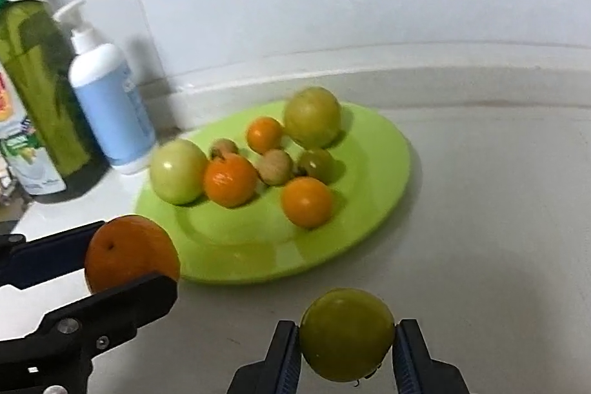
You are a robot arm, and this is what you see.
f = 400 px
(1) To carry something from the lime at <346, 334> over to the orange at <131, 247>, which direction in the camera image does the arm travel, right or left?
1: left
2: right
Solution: 1
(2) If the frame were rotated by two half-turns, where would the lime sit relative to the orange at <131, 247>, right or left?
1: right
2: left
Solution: 1
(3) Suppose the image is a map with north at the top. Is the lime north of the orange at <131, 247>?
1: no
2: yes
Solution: 1
